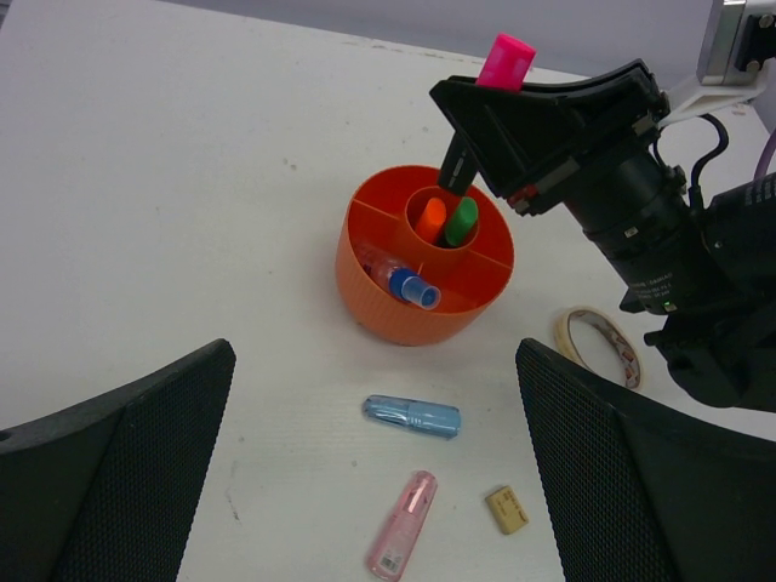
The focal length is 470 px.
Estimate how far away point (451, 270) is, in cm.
40.4
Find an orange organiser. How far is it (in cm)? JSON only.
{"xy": [473, 273], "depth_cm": 41.8}
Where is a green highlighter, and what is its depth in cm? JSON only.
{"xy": [458, 224], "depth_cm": 37.0}
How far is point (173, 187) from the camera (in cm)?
46.2
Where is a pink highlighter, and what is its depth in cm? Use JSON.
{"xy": [389, 557], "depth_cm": 35.0}
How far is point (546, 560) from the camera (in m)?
0.389
